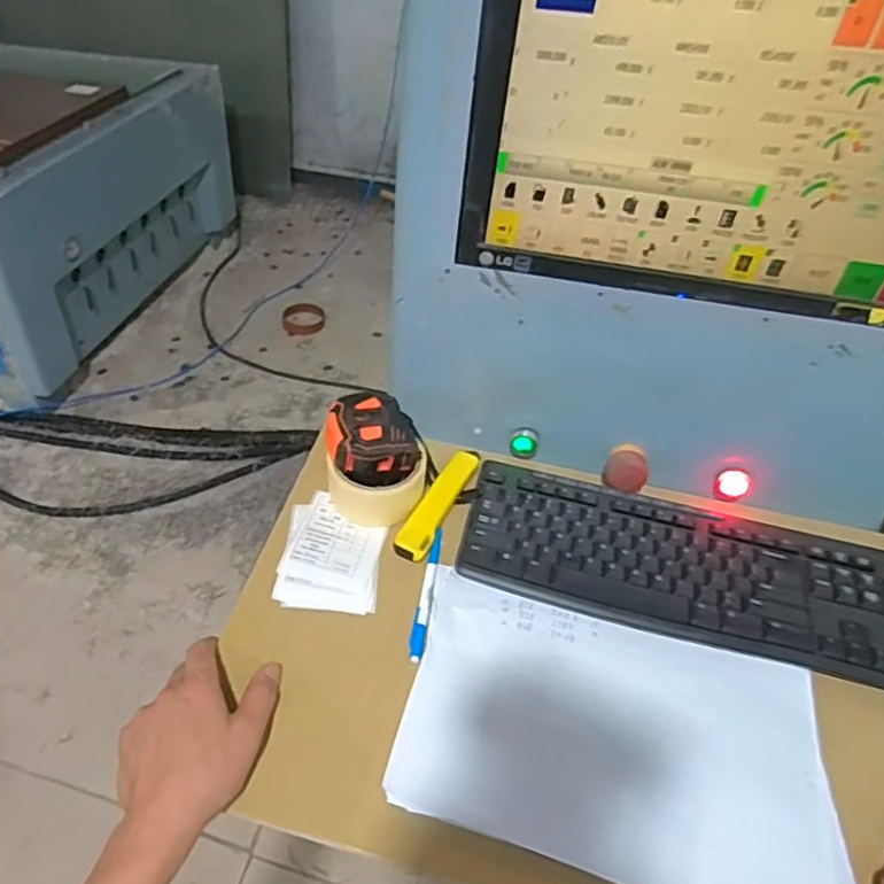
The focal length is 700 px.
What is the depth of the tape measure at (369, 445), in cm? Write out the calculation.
Edge pixels: (325, 439), (422, 440)
Real size across the line of sight: about 8.9 cm
Size in pixels = sqrt((422 - 325)^2 + (440 - 439)^2) = 97 px
Depth = focal length * real size / size in pixels = 700 * 8.9 / 97 = 64.2 cm
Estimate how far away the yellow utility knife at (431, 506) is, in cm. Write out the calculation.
Edge pixels: (469, 451), (403, 558)
Real size across the line of sight: about 11.9 cm
Size in pixels = sqrt((469 - 403)^2 + (558 - 451)^2) = 126 px
Depth = focal length * real size / size in pixels = 700 * 11.9 / 126 = 66.1 cm
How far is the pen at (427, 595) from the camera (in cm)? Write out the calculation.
Edge pixels: (437, 529), (414, 663)
Real size across the line of sight: about 11.6 cm
Size in pixels = sqrt((437 - 414)^2 + (663 - 529)^2) = 136 px
Depth = focal length * real size / size in pixels = 700 * 11.6 / 136 = 59.7 cm
